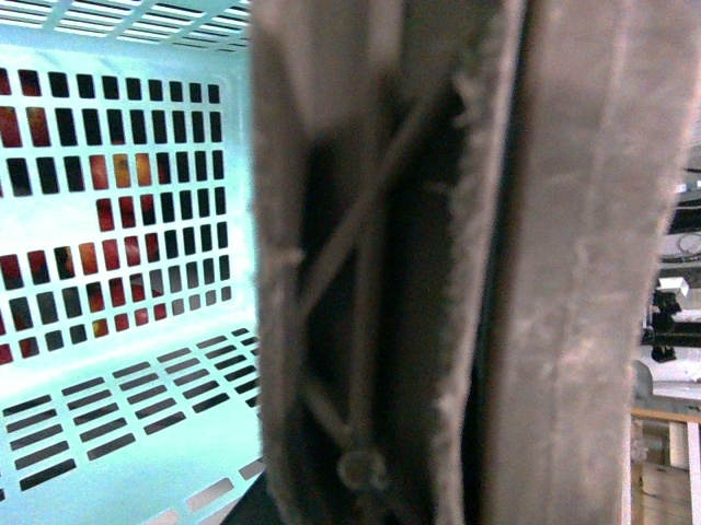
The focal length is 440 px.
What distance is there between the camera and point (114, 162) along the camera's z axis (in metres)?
0.274

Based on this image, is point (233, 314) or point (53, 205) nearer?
point (53, 205)

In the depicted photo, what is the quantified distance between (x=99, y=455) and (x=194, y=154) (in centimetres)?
19.6

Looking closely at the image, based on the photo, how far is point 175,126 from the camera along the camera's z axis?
29.1cm

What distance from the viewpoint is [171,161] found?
0.974 feet

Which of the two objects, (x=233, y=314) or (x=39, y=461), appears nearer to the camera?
(x=39, y=461)

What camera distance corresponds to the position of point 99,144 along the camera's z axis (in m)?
0.265

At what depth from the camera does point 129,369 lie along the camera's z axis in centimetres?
31.1

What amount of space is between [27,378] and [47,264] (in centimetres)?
7.8

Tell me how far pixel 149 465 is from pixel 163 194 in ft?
0.566

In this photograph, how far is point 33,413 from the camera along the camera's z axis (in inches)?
10.52

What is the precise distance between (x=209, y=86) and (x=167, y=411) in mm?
217

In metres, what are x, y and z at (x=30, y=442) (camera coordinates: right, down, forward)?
(-0.183, 0.100, 0.248)

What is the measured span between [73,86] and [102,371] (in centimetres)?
18.6

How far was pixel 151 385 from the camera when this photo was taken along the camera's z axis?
29.6cm

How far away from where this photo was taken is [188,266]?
0.329 meters

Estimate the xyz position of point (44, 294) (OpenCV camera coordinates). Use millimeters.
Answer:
(-191, 17, 271)

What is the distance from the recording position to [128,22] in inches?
8.64

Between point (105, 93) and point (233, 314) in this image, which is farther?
point (233, 314)

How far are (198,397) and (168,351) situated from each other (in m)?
0.052

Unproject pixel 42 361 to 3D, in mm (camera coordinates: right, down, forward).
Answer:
(-200, 61, 282)
